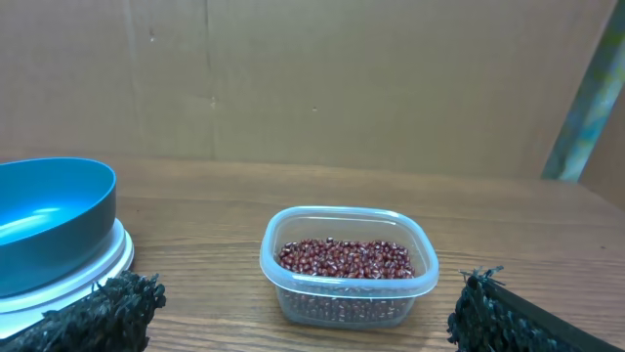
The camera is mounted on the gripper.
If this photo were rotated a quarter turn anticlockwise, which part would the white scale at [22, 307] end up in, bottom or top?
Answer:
bottom
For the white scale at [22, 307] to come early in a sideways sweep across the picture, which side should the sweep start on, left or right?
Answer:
left
